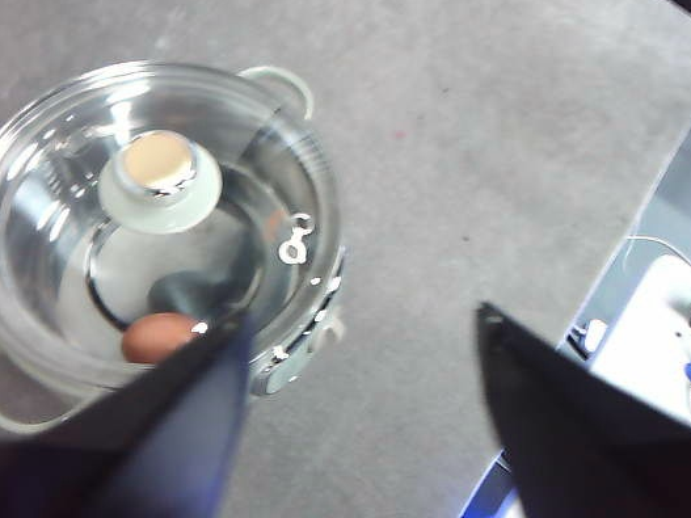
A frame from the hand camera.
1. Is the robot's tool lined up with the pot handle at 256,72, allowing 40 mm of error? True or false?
False
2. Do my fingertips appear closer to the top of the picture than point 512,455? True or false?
True.
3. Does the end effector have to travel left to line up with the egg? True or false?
True
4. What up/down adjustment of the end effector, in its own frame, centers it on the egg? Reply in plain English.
Roughly 162 mm down.
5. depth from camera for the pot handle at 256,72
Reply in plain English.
It's 490 mm away.
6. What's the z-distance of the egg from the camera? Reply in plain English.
About 420 mm from the camera.
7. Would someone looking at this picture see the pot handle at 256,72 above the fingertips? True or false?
True.
